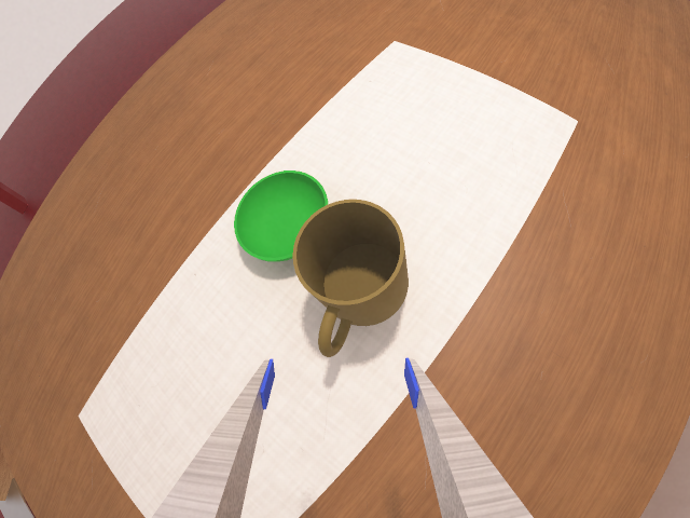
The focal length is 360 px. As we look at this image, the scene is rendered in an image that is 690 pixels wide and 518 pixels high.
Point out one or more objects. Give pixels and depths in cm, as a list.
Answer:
- bowl (276, 214): 39.1 cm
- mug (352, 267): 35.1 cm

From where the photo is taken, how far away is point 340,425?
0.995 ft

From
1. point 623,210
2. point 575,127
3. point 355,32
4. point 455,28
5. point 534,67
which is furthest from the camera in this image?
point 355,32

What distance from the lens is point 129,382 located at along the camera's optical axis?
1.181ft

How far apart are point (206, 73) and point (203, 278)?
38.2cm

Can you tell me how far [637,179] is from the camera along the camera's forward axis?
32.1cm

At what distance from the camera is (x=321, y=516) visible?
275 millimetres

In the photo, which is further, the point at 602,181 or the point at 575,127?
the point at 575,127

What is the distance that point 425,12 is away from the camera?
19.13 inches

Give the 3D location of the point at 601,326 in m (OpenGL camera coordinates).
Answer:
(0.248, -0.065, -0.282)

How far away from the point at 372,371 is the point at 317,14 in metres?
0.585

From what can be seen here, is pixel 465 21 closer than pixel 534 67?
No

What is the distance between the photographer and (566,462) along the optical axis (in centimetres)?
24.7

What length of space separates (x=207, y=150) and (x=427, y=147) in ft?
0.968

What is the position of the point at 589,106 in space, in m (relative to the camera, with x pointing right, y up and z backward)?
(0.321, 0.201, -0.367)

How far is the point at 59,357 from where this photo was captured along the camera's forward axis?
397 mm

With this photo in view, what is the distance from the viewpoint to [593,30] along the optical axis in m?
0.415

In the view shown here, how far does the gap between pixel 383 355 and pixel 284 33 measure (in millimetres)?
540
